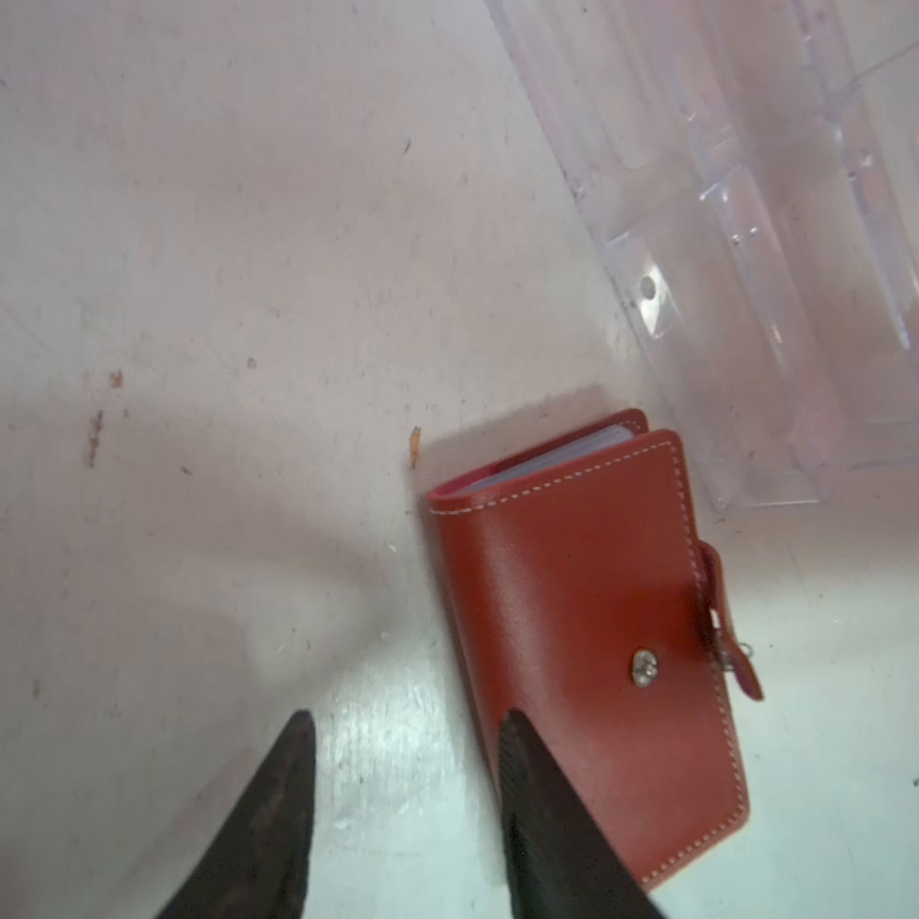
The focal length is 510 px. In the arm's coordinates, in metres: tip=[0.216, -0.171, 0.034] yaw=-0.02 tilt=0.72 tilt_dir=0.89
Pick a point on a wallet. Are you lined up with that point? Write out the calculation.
Wallet: at (584, 621)
Spot straight below the gripper: (349, 698)
Offset right in the picture ≈ 0.052 m
Offset up in the picture ≈ 0.015 m
Picture right, in the arm's axes = (cos(yaw), sin(yaw)) = (cos(-0.02), sin(-0.02)) = (1.000, -0.020)
Picture up, in the arm's axes = (-sin(yaw), cos(yaw)) = (0.020, 1.000)
Move = offset right · picture right + offset up · picture up = 0.052 · (1.000, -0.020) + 0.015 · (0.020, 1.000) = (0.052, 0.014) m
Goal = tip + move = (0.216, -0.171) + (0.052, 0.014) = (0.268, -0.157) m
Distance to move = √(0.052² + 0.014²) = 0.054 m
Lined up (within 0.02 m)? 0.054 ≥ 0.02, so no
